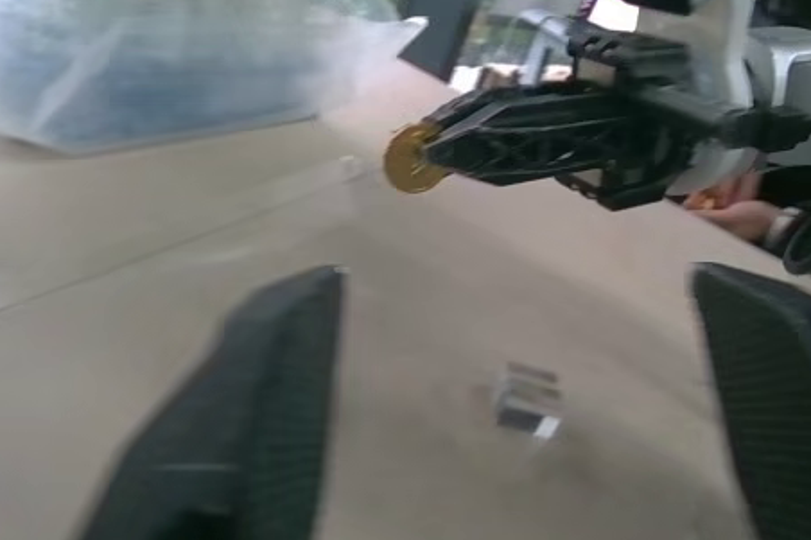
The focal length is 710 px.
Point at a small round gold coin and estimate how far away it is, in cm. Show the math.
Location: (411, 158)
Opposite edges: (404, 127), (422, 193)
Size in the image = sqrt((422 - 404)**2 + (193 - 127)**2) = 68 px
Real size ~ 2.7 cm
Distance from the camera = focal length * real size / size in the image = 710 * 2.7 / 68 = 28.2 cm
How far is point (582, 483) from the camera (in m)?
0.312
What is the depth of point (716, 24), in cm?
26.1
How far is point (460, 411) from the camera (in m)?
0.325
